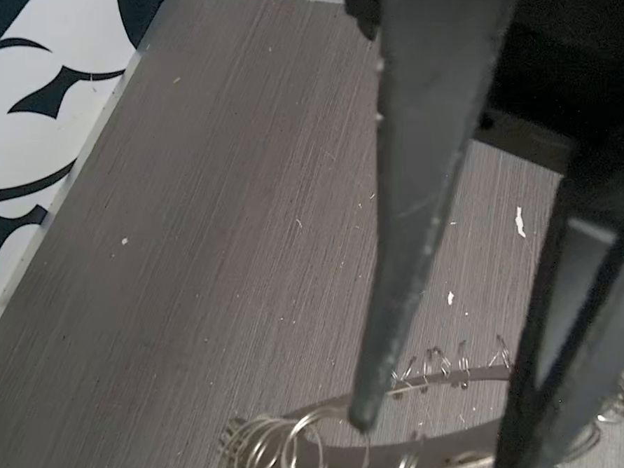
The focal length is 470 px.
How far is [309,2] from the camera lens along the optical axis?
0.701m

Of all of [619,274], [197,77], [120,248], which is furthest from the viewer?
[197,77]

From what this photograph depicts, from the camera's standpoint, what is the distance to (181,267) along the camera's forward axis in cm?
56.1

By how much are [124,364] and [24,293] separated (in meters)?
0.165

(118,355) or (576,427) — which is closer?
(576,427)

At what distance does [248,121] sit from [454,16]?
1.911 ft

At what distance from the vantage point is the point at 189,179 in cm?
61.5

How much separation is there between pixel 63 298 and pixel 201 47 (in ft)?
1.204

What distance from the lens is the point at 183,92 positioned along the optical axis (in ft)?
2.238

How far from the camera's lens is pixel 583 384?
0.228 ft

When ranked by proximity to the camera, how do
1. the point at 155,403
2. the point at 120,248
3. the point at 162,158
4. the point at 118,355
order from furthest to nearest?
the point at 162,158 → the point at 120,248 → the point at 118,355 → the point at 155,403

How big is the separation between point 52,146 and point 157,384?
1.125 ft

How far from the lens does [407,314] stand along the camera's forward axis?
0.243 feet

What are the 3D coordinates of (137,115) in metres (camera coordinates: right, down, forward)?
(-0.227, -0.148, 0.685)

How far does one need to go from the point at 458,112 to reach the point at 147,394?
0.505m

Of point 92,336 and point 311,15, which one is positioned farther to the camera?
point 311,15

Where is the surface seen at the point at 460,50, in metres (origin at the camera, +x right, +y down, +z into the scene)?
(0.022, -0.025, 0.068)

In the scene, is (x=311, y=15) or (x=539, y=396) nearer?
(x=539, y=396)

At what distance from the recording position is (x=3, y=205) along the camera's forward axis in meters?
0.619

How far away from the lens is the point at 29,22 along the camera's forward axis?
0.621 m

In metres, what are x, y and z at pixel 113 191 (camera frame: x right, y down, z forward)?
(-0.242, -0.048, 0.635)

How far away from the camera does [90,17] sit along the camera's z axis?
2.274ft

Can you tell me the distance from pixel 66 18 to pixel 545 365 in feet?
2.393
